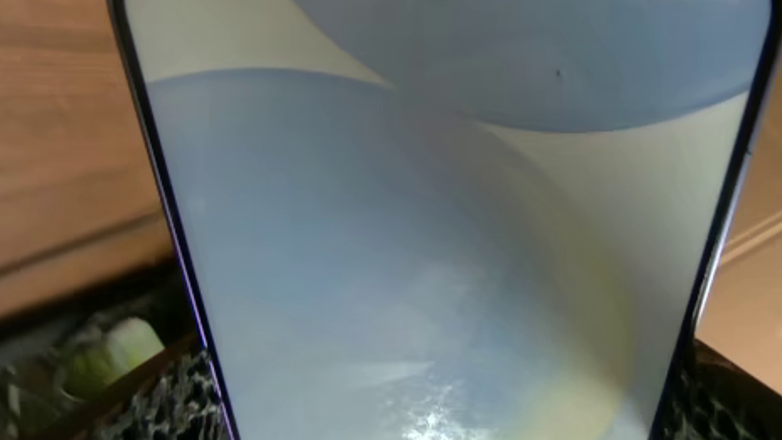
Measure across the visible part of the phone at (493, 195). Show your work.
Real size ≈ 7.6 cm
Edges: (160, 192), (734, 198)
Size in the image = √((734 − 160)² + (198 − 192)²) = 574 px
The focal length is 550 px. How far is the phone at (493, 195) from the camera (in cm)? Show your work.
Distance from the camera = focal length × real size ÷ size in the image = 550 × 7.6 ÷ 574 = 7.3 cm
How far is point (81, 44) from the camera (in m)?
0.213
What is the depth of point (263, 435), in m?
0.093
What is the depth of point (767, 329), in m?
0.897
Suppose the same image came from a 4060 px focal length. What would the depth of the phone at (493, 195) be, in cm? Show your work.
Distance from the camera = focal length × real size ÷ size in the image = 4060 × 7.6 ÷ 574 = 53.8 cm
